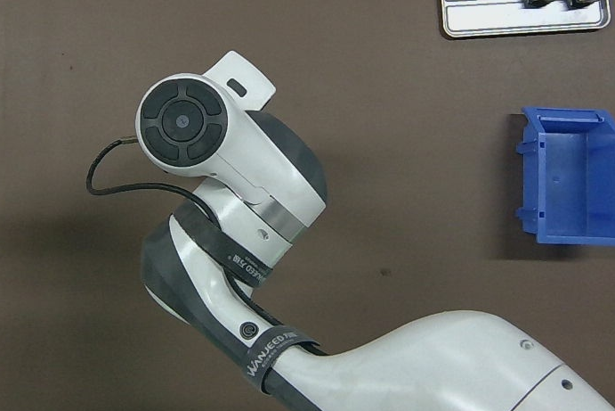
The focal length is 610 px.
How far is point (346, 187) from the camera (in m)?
0.847
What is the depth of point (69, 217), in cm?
84.2
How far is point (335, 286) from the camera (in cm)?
83.7
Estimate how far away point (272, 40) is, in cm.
87.0
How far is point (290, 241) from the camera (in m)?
0.518
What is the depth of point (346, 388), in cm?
40.4
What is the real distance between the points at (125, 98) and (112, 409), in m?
0.420
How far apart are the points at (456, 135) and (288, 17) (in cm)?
28.9
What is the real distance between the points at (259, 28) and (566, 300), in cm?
56.9
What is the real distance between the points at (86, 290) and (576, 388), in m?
0.651
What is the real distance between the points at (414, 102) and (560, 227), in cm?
26.4
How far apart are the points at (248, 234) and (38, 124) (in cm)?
48.1
